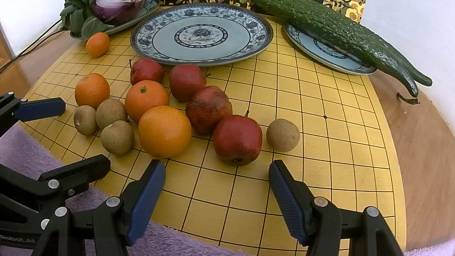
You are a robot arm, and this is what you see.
For my lab report, what is the width of the lone brown fruit? (Unit: millimetres)
22
From where this photo was taken, how far away is the orange? (Unit: millimetres)
112
